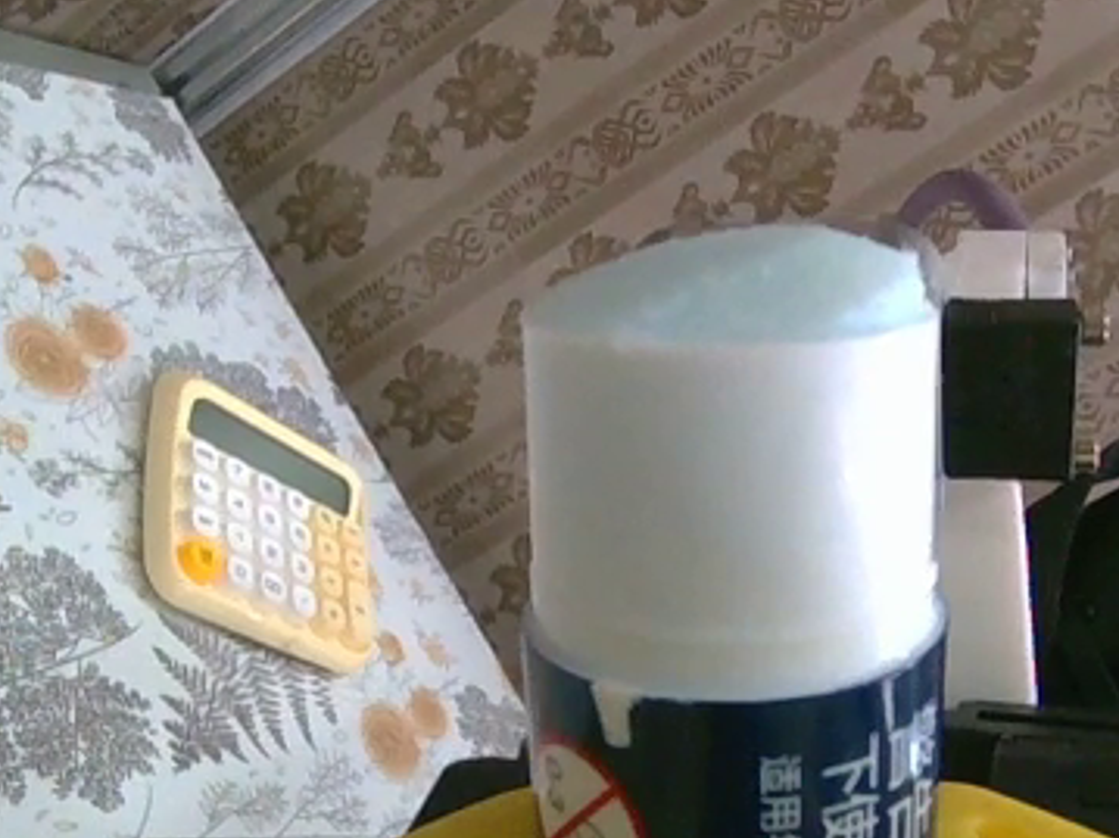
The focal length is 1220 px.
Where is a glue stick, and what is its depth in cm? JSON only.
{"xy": [734, 652], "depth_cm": 6.1}
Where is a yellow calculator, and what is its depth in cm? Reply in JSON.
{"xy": [254, 521], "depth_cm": 55.6}
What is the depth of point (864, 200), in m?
0.720
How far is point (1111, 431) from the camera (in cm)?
70.0
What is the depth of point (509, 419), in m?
0.782
